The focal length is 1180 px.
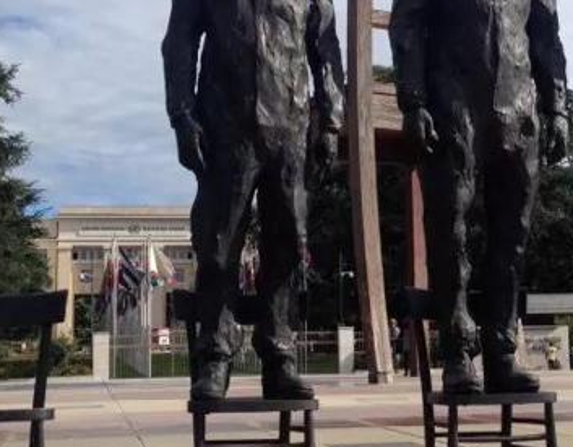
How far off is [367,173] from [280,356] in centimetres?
1596

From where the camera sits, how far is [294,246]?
499 cm

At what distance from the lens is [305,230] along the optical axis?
507 cm

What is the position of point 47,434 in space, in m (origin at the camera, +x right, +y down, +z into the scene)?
(-2.34, 2.07, 11.80)

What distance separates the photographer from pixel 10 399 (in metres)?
20.0

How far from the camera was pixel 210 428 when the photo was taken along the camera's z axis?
37.7 ft

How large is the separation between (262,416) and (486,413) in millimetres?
2398

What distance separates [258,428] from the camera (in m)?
11.3

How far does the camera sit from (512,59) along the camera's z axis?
199 inches

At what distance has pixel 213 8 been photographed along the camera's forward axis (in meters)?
4.98

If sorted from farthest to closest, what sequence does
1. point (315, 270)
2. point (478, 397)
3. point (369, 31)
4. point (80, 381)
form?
point (315, 270), point (80, 381), point (369, 31), point (478, 397)

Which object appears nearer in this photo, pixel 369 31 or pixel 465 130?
pixel 465 130

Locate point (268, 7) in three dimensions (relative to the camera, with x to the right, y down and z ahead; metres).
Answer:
(-0.07, -0.91, 4.95)

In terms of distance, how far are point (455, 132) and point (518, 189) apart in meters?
0.41

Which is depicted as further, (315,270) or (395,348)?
(315,270)

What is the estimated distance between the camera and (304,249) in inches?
197

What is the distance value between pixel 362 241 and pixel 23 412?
17.0m

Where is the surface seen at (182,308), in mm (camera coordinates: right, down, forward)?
(-442, 361, 5091)

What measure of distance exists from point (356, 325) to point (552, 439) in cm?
3552

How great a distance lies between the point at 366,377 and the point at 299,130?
23.2 metres

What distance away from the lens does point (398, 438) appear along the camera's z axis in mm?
10540

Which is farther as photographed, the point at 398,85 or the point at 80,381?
the point at 80,381

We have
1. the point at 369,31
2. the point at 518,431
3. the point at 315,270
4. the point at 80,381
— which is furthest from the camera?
the point at 315,270
